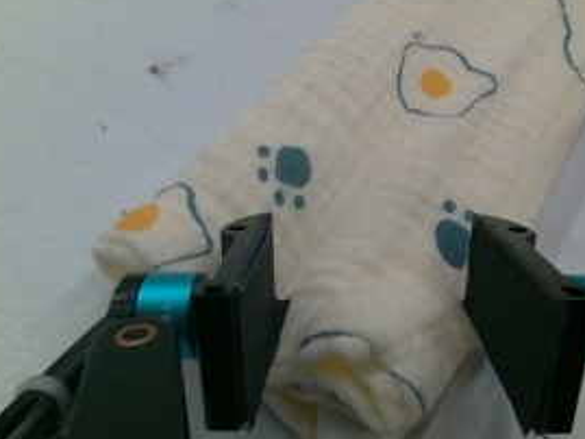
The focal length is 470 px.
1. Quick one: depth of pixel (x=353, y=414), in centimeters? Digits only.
8.2
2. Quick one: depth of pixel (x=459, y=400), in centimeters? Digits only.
8.7
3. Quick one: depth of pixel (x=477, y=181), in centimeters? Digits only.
11.8
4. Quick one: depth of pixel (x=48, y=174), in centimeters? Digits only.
13.4
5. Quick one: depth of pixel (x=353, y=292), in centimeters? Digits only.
9.3
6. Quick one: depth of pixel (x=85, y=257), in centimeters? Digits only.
12.1
